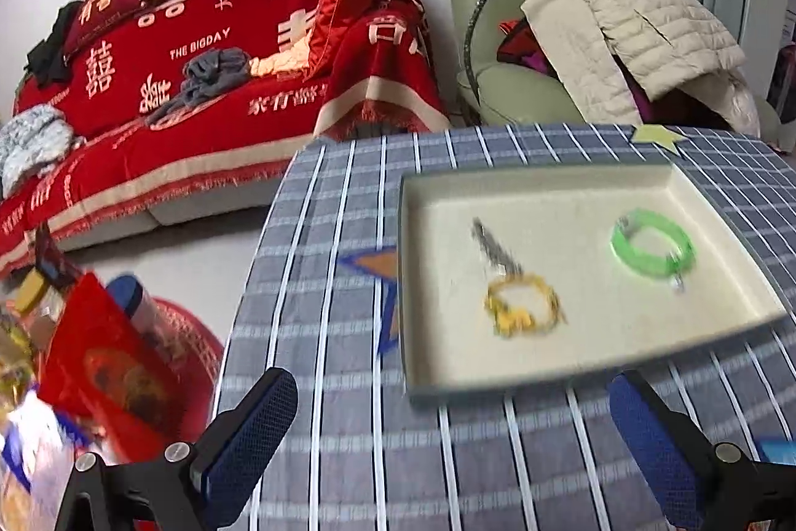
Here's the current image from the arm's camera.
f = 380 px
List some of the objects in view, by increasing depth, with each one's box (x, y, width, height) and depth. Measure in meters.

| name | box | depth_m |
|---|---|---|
| yellow bracelet | [484, 273, 80, 65] | 0.248 |
| green bracelet | [611, 209, 84, 77] | 0.266 |
| white shallow tray | [398, 164, 389, 232] | 0.329 |
| gray clothing | [146, 48, 105, 76] | 0.973 |

